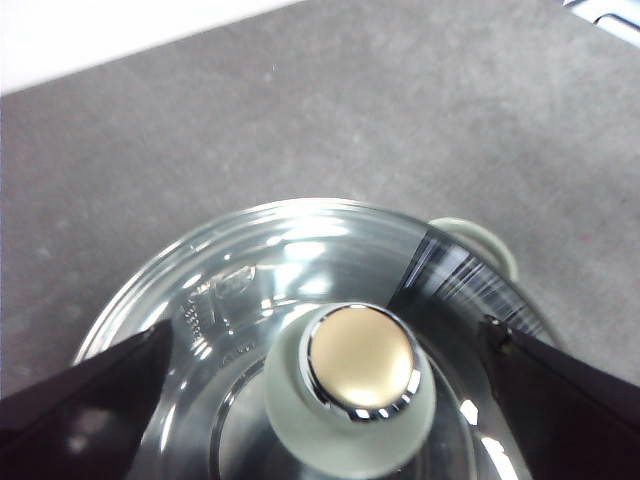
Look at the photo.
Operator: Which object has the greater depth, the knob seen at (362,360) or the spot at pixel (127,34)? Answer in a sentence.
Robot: In this photo, of the knob seen at (362,360) and the spot at pixel (127,34), the more distant one is the spot at pixel (127,34).
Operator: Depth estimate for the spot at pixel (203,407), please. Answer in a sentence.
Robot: In camera coordinates, the spot at pixel (203,407) has a depth of 10.9 in.
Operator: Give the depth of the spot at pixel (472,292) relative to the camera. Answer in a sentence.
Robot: From the viewpoint of this photo, the spot at pixel (472,292) is 10.7 in away.
